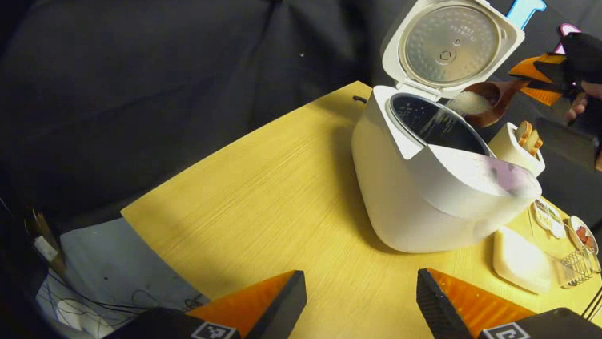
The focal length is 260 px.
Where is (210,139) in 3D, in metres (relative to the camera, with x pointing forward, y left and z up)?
(0.937, 0.351, 0.126)

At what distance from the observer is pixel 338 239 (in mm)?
347

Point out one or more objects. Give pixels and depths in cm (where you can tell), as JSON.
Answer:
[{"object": "dark inner pot", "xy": [433, 122], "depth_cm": 45.2}, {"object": "table", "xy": [261, 218], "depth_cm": 34.4}, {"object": "wooden spoon", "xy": [489, 98]}, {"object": "white rice cooker", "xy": [429, 186], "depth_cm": 23.9}]

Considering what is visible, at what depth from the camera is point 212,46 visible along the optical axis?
2.226 ft

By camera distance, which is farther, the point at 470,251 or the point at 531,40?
the point at 531,40

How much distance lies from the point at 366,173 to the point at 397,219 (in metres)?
0.109

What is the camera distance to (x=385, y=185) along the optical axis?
0.316 meters

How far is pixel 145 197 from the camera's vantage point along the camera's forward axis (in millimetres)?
313

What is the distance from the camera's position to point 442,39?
13.39 inches

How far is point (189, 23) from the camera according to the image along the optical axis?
1.831 ft

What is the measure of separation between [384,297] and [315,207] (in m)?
0.180

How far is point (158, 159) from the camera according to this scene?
796mm

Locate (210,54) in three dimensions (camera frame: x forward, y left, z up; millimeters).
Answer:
(693, 304, 395)

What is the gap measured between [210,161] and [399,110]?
0.352m

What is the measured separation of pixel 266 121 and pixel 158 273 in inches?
32.70

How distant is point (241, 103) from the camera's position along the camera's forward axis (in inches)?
37.09

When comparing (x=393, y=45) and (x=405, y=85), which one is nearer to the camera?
(x=393, y=45)

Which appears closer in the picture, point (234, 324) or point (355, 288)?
point (234, 324)
